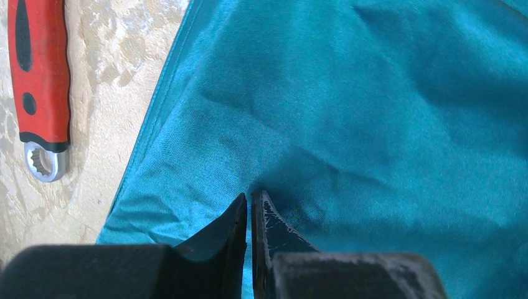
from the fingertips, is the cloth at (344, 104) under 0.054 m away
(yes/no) No
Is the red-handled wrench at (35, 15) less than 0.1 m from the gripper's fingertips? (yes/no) No
